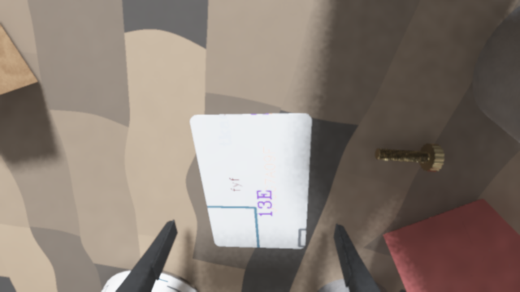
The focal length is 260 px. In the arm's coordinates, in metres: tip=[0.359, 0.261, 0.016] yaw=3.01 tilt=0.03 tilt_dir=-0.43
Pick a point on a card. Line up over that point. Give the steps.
Card: at (255, 177)
Spot straight below the gripper: (257, 199)
Error right in the image ≈ -0.001 m
Error up in the image ≈ 0.015 m
Image right, in the arm's axes = (cos(yaw), sin(yaw)) = (cos(3.01), sin(3.01)) = (-0.991, 0.131)
Image up, in the arm's axes = (-sin(yaw), cos(yaw)) = (-0.131, -0.991)
Move = error right × image right + error up × image up = -0.001 × (-0.991, 0.131) + 0.015 × (-0.131, -0.991) = (-0.001, -0.015) m
Target = tip + move = (0.359, 0.261) + (-0.001, -0.015) = (0.358, 0.246) m
Distance to move = √((-0.001)² + (-0.015)²) = 0.015 m
Lined up to begin with (within 0.02 m)? 0.015 < 0.02, so yes
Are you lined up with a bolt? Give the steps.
Bolt: at (426, 156)
Spot straight below the gripper: (257, 199)
Error right in the image ≈ 0.072 m
Error up in the image ≈ 0.034 m
Image right, in the arm's axes = (cos(yaw), sin(yaw)) = (cos(3.01), sin(3.01)) = (-0.991, 0.131)
Image up, in the arm's axes = (-sin(yaw), cos(yaw)) = (-0.131, -0.991)
Move = error right × image right + error up × image up = 0.072 × (-0.991, 0.131) + 0.034 × (-0.131, -0.991) = (-0.076, -0.024) m
Target = tip + move = (0.359, 0.261) + (-0.076, -0.024) = (0.283, 0.237) m
Distance to move = √((-0.076)² + (-0.024)²) = 0.080 m
Lined up (within 0.02 m)? 0.080 ≥ 0.02, so no
